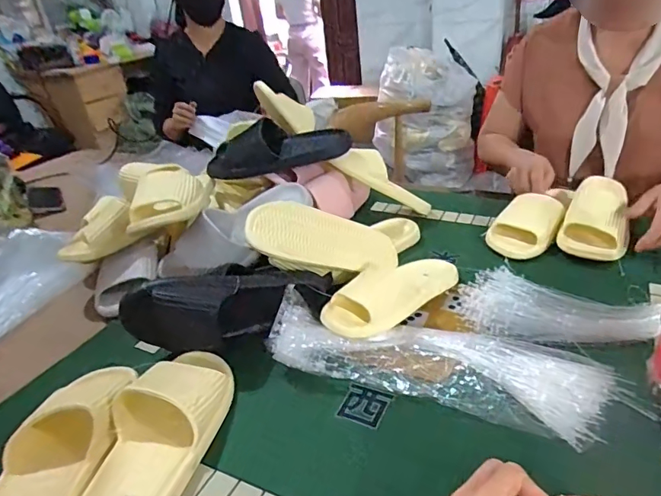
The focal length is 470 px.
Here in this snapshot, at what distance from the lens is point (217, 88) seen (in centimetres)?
174.3

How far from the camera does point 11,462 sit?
51.7cm

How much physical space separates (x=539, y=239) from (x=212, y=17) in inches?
52.99

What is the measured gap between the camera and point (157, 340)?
2.184ft

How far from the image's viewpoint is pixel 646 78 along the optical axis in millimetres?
882

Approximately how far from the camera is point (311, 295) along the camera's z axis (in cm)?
68.4

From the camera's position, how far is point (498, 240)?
0.844 metres

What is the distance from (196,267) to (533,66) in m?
0.804

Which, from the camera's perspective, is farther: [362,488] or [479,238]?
[479,238]

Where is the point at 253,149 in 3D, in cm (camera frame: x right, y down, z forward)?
(-14.0, -18.0, 88.3)

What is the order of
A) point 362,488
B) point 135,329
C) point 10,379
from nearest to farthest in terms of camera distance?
point 362,488
point 135,329
point 10,379

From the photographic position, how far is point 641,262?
755mm

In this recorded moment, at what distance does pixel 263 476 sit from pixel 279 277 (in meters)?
0.280

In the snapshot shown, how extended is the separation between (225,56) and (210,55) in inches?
1.96

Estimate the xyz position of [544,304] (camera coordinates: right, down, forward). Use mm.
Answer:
(303, 80, 655)

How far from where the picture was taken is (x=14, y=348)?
2.520ft

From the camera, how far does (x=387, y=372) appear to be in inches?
23.05

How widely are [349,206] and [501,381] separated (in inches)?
20.29

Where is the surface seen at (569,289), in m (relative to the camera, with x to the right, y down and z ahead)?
(0.379, 0.065, 0.731)

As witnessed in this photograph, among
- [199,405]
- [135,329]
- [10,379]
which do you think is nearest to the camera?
[199,405]

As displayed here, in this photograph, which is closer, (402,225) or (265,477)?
(265,477)

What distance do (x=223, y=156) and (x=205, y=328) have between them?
1.316 ft

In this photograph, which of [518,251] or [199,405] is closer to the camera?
[199,405]
